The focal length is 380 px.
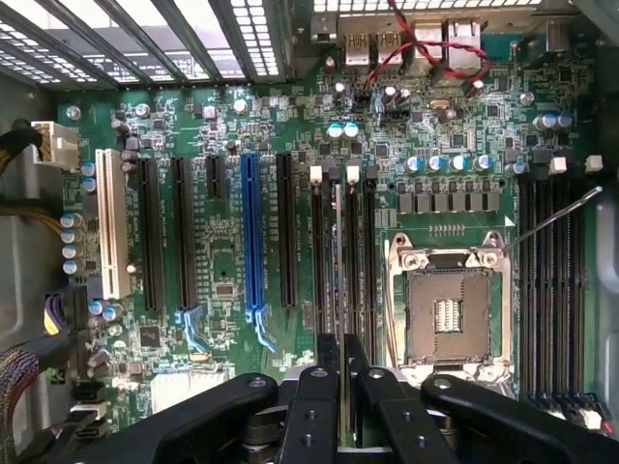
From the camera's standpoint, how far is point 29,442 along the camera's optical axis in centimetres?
21.5

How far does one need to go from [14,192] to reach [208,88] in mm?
121

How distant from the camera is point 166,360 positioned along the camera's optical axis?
234 millimetres

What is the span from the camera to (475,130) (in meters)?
0.226

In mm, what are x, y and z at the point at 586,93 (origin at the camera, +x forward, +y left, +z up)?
(225, -166, 86)

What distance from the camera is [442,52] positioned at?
0.200m

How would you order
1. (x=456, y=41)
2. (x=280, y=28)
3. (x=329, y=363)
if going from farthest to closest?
(x=456, y=41) > (x=280, y=28) > (x=329, y=363)

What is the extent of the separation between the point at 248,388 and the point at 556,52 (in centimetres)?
22.7

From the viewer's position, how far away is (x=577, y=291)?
0.227 meters

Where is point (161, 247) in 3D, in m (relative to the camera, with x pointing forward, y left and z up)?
(0.228, 0.089, -0.007)

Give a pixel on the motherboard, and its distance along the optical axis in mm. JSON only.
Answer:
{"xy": [223, 223], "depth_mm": 229}

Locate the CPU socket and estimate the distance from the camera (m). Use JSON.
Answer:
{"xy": [446, 313], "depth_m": 0.230}

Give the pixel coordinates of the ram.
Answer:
(339, 262)

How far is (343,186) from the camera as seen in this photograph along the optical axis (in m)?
0.225

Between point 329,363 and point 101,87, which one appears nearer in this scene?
point 329,363

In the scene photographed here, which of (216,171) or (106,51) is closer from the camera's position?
(106,51)

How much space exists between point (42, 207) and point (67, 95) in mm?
69

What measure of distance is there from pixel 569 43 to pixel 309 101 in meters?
0.152

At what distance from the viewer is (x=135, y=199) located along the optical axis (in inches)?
8.98

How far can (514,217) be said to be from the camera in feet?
0.747
